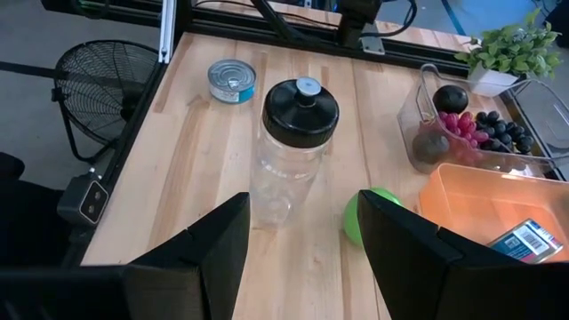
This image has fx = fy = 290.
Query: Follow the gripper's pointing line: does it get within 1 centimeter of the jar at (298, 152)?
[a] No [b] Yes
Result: [a] No
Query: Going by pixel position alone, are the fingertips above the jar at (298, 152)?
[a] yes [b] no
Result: [b] no
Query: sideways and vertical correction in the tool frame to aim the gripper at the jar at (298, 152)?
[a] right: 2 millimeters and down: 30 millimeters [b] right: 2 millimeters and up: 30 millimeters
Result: [a] right: 2 millimeters and down: 30 millimeters
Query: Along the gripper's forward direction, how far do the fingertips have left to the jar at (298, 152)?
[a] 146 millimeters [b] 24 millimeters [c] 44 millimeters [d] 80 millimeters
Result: [a] 146 millimeters
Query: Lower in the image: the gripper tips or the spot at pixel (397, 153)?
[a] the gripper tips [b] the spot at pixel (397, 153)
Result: [a] the gripper tips
